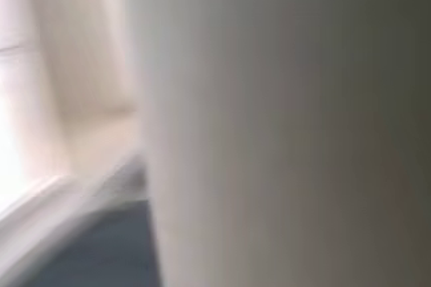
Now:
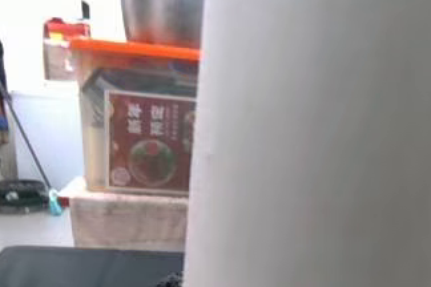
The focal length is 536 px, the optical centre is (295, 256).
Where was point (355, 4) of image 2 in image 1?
out of view
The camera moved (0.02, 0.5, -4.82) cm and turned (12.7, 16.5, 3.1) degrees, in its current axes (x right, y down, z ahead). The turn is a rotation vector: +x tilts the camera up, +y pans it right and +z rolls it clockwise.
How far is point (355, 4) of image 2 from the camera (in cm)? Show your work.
Same point in image 1: out of view, so can't triangulate
Depth by eye ≈ 4.9 cm
